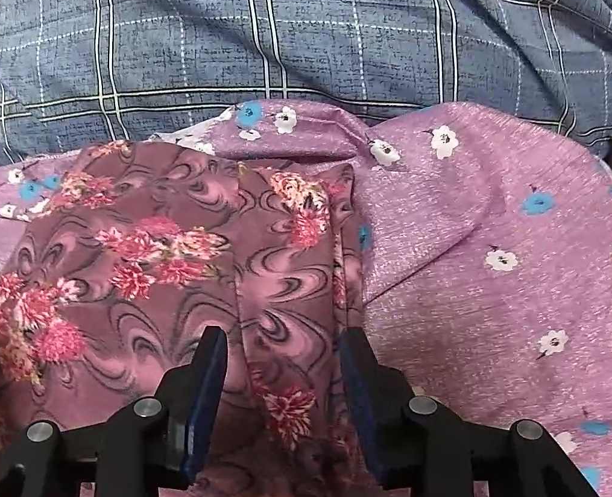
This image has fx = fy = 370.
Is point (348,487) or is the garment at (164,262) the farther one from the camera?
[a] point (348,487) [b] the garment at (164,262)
[b] the garment at (164,262)
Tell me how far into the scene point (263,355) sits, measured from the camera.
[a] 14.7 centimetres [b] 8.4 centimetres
[a] 14.7 centimetres
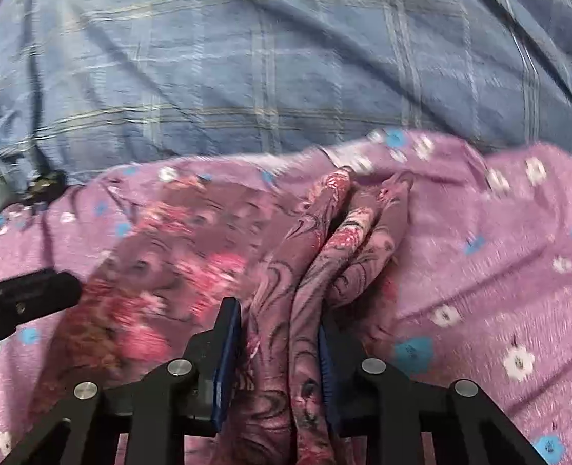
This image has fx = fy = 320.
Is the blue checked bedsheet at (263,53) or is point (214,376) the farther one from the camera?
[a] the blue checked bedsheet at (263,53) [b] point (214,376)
[a] the blue checked bedsheet at (263,53)
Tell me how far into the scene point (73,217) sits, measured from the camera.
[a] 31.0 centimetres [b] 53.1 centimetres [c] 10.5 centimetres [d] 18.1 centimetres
[a] 31.0 centimetres
